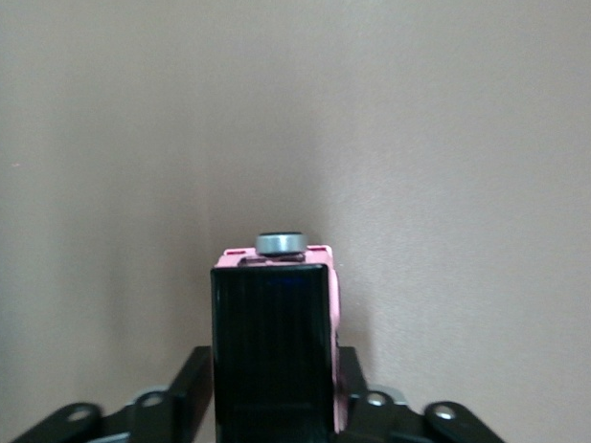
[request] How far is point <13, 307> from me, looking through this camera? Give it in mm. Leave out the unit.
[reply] 178
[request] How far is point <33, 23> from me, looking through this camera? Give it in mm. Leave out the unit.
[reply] 185
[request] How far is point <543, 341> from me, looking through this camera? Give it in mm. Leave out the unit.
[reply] 170
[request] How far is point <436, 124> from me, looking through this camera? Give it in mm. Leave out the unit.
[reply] 176
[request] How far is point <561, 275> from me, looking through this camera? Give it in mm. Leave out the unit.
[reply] 171
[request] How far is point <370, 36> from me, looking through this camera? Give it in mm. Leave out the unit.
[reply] 179
